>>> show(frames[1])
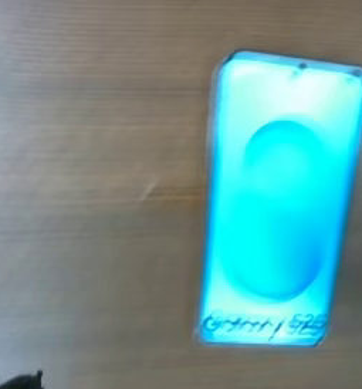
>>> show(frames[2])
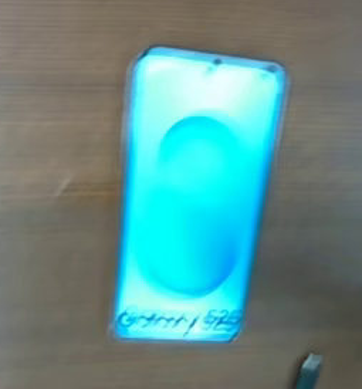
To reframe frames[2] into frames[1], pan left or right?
Left.
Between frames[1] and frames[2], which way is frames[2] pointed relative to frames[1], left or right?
Right.
